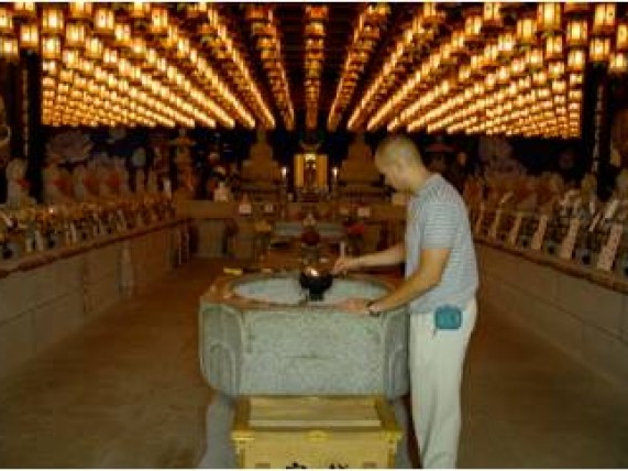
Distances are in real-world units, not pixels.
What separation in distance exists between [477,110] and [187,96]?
7284 mm

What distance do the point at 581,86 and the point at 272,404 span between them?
1664 cm

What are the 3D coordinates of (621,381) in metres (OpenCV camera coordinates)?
(1.96, 0.93, 5.49)

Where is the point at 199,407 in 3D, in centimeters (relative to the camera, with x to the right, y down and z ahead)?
(-65, 98, 493)

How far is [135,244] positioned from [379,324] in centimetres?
741

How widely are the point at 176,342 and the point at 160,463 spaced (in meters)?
3.09

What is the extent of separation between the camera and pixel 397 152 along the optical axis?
3192 millimetres

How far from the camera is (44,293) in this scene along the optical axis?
6681 mm

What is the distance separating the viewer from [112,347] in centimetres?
675

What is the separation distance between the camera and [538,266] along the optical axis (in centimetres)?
771

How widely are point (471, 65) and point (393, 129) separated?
15.9 m

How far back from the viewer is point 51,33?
379 inches

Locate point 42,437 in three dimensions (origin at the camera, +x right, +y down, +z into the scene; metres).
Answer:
(-1.36, 1.01, 4.32)

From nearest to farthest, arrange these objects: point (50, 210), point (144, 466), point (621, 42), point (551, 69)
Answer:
point (144, 466), point (50, 210), point (621, 42), point (551, 69)

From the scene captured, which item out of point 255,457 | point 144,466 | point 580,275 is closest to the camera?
point 255,457

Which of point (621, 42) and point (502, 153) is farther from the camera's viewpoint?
point (502, 153)

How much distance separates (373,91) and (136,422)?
17.2 meters

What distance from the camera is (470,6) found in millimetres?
9779

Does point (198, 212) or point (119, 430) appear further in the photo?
point (198, 212)

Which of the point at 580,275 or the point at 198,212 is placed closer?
the point at 580,275

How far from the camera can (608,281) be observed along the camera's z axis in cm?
566

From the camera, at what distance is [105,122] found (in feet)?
83.6

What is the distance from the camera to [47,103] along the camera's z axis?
69.2 ft
